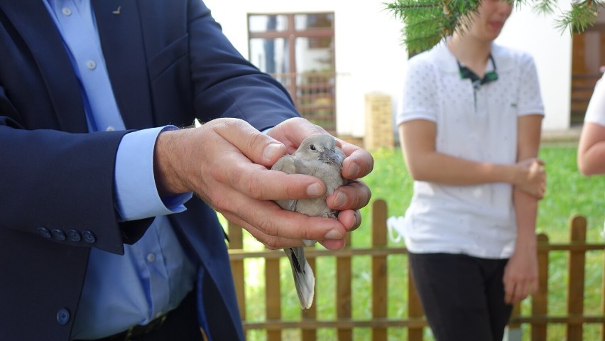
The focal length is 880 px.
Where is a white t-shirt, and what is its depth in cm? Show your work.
Location: (473, 142)
Edge pixels: (460, 253), (492, 44)
Apparent size = √((492 - 460)² + (253 - 44)²) = 211 px
True size ≈ 58.0 cm
Distance from the camera = focal length × true size / apparent size = 880 × 58.0 / 211 = 241.9 cm
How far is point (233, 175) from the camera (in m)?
1.24
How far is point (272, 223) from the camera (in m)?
1.26
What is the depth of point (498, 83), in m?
2.44
